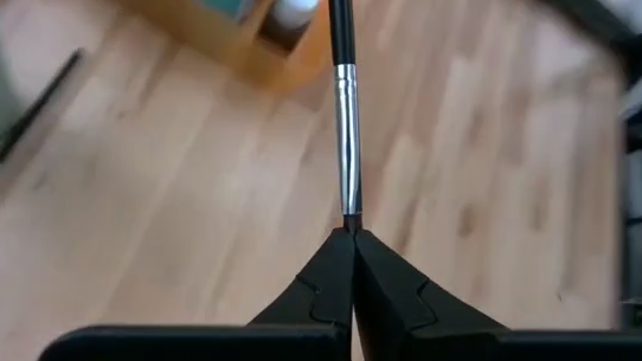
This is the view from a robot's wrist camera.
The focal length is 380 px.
### The thin dark-handled silver-ferruled paintbrush at (344, 102) is how far from the surface at (307, 282)? A rough figure will do. Spell it out.
Fifty-four millimetres

### closer one? the surface at (389, 49) / the thin dark-handled silver-ferruled paintbrush at (344, 102)
The thin dark-handled silver-ferruled paintbrush at (344, 102)

### Looking at this photo, what's the depth of the surface at (307, 282)? A rough figure will do. Spell it out.
Seventy-three millimetres

